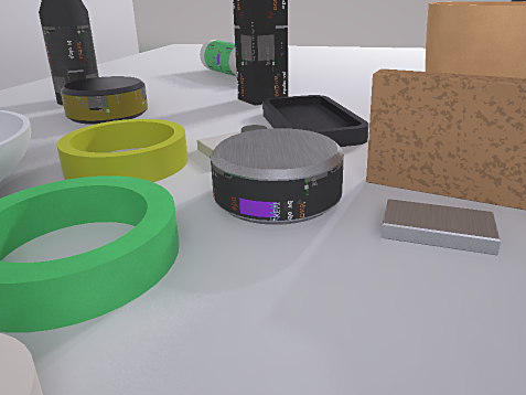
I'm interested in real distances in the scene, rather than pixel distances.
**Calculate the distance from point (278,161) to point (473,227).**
around 4.4 in

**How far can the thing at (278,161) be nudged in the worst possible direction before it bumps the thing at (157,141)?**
around 1.8 in

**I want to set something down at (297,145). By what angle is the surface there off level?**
around 0 deg

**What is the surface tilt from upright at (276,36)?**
around 0 deg

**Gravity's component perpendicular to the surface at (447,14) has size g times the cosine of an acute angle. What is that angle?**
around 89 deg

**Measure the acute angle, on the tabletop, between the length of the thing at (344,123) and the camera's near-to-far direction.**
around 12 deg

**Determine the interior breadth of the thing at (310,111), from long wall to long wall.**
around 2.4 in

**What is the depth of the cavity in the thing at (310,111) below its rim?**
around 0.4 in

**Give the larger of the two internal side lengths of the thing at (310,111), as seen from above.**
around 4.7 in

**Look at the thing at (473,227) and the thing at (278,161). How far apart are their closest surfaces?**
around 1.2 in

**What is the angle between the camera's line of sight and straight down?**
around 64 deg

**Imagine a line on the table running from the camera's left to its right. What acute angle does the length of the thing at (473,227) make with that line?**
around 20 deg

